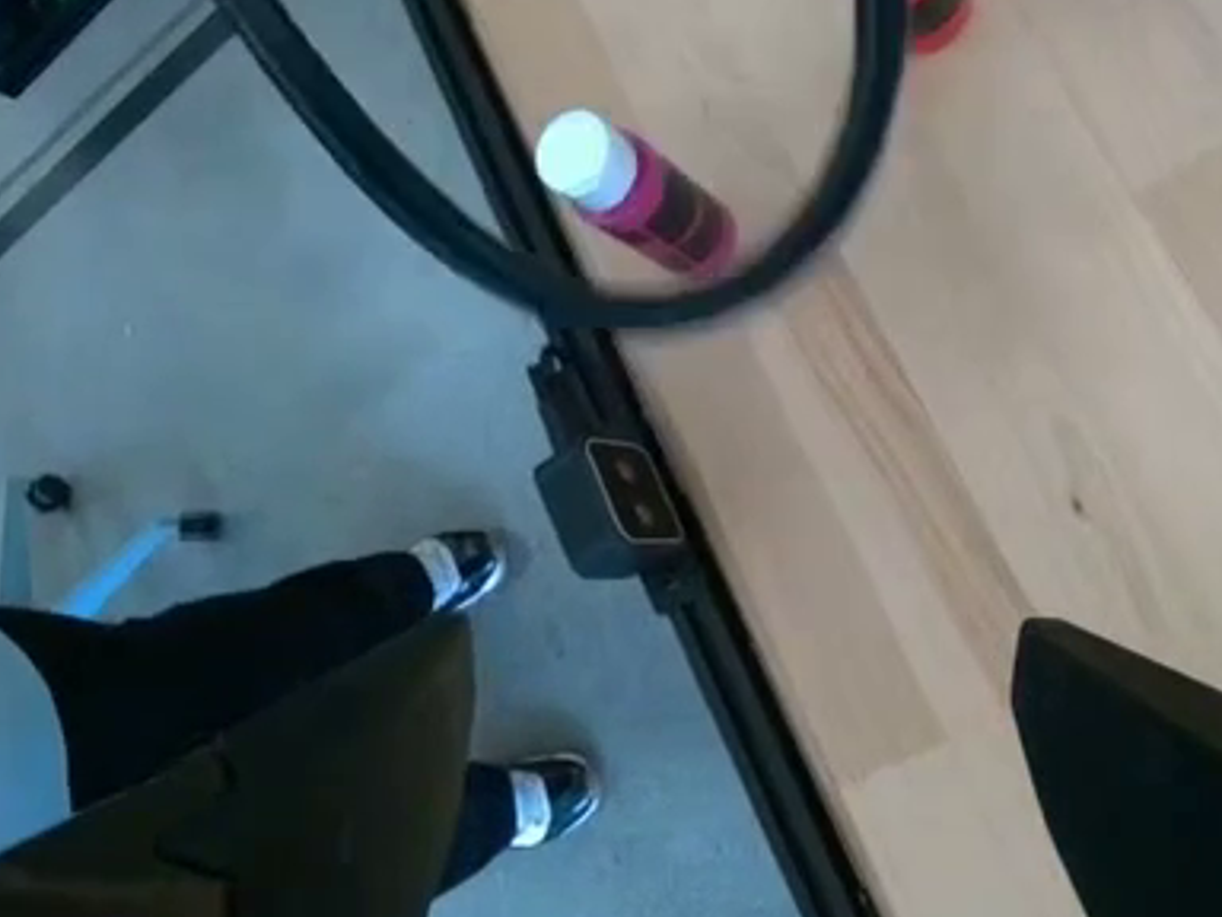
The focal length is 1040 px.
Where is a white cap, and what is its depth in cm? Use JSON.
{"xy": [587, 163], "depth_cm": 32.7}
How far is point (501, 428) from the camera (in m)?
1.46
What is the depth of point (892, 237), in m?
0.38
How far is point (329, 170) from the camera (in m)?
1.63
